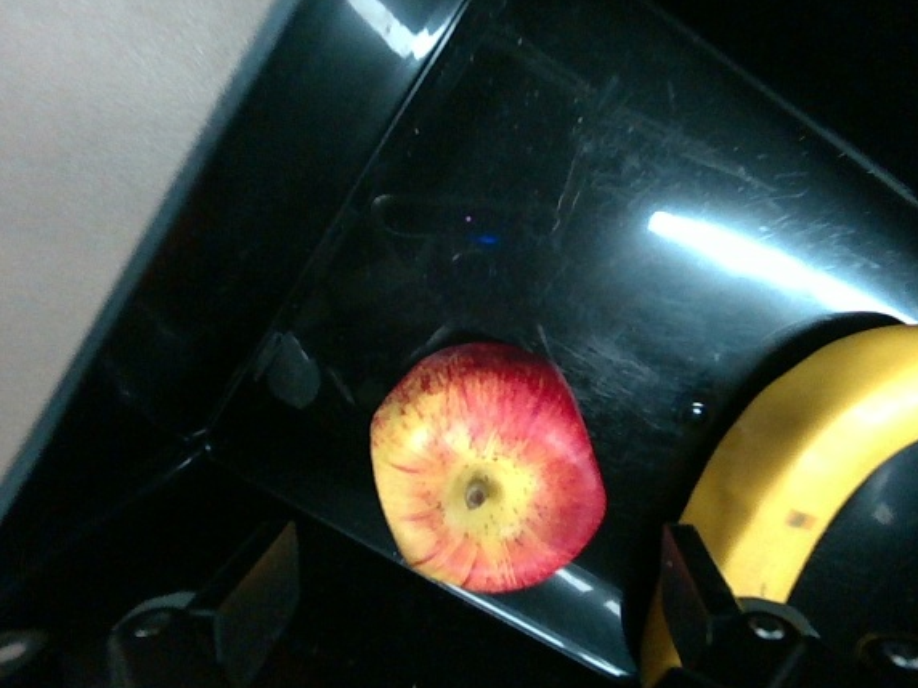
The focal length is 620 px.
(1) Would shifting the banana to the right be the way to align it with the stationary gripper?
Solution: No
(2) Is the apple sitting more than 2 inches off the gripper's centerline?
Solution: No
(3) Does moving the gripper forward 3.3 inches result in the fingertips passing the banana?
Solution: Yes
